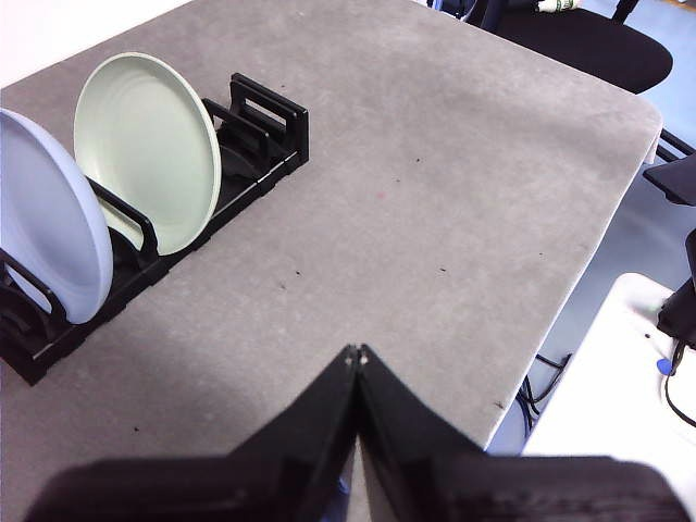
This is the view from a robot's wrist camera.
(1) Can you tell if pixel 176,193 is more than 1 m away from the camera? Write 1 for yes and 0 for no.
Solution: 0
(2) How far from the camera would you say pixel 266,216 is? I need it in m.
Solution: 0.593 m
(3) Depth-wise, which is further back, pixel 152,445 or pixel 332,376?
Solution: Pixel 152,445
